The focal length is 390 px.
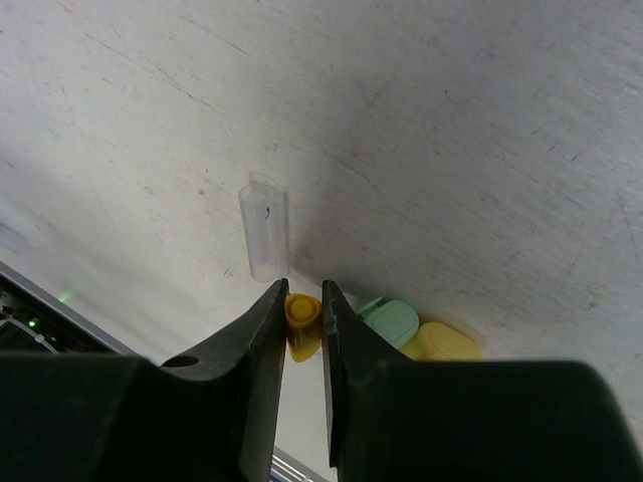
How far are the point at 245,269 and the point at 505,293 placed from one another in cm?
10.5

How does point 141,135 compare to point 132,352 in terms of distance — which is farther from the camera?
point 132,352

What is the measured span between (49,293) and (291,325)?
324mm

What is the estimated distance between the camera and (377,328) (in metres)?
0.131

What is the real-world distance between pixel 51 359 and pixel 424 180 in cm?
9.1

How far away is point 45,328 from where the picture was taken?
0.396 m

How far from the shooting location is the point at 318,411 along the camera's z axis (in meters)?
0.239

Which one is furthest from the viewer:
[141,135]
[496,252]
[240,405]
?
[141,135]

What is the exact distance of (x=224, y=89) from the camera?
0.378ft

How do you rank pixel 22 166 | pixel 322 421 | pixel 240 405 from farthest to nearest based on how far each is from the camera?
pixel 322 421 → pixel 22 166 → pixel 240 405

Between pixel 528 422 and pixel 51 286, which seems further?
pixel 51 286

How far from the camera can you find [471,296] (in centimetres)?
12.3

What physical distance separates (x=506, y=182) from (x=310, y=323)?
7.1cm

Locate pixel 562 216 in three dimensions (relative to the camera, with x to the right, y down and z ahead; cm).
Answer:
(5.8, -0.7, 9.4)

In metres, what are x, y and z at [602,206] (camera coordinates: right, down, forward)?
(0.063, -0.009, 0.088)

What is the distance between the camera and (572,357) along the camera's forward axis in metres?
0.120

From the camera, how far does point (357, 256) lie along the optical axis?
135 mm

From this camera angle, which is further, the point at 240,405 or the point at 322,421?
the point at 322,421

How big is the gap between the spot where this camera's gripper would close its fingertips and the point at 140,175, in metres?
0.085

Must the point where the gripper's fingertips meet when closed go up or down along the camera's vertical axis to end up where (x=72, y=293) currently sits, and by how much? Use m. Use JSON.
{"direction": "down", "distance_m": 0.022}

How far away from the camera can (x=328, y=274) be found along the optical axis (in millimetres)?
149

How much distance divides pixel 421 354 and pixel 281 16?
108 mm

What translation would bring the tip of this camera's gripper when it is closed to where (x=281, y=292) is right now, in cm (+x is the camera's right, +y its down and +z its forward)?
(-0.7, -0.1, -1.8)

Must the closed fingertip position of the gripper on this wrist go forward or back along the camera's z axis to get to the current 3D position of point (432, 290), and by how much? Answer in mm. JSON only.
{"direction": "back", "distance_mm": 20}

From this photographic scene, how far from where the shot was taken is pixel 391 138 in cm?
10.1

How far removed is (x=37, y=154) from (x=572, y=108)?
22.4 centimetres

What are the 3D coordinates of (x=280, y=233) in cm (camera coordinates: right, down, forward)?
(-1.5, -0.5, 14.6)
